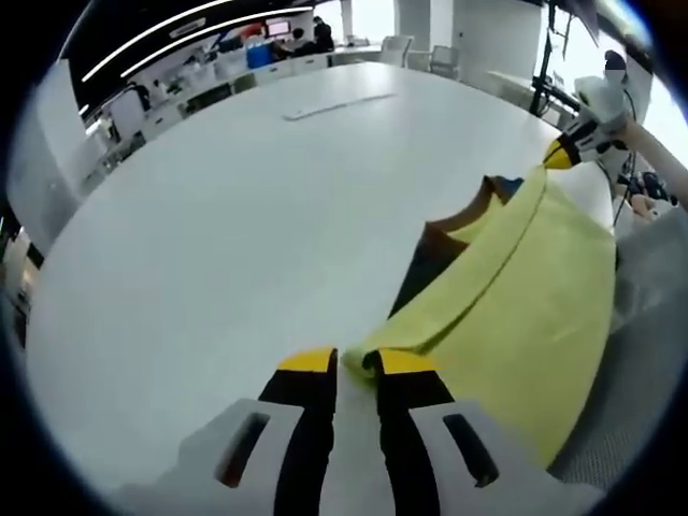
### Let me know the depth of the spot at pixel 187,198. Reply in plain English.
The distance between the lens and the spot at pixel 187,198 is 25.4 cm.

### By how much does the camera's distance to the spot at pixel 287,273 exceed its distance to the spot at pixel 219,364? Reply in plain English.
The distance from the camera to the spot at pixel 287,273 exceeds that to the spot at pixel 219,364 by 4.6 cm.

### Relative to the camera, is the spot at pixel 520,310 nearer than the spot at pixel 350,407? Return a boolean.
false

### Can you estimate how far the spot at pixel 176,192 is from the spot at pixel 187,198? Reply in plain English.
Straight-line distance, the spot at pixel 187,198 to the spot at pixel 176,192: 4.5 cm.

